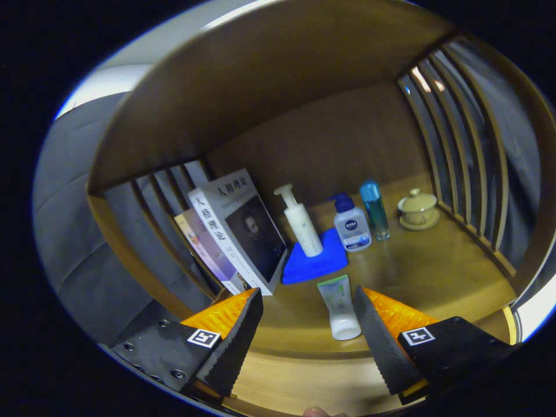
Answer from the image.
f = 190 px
Input: Between pixel (x=207, y=214) and pixel (x=247, y=227), how far is it in inches?
Output: 3.6
Input: how far between pixel (x=401, y=314) and the blue cap at pixel (x=343, y=203)
Answer in inches.
Output: 10.9
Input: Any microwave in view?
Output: no
Input: What distance is pixel (x=401, y=232) from the camera at in inches?
Output: 13.0
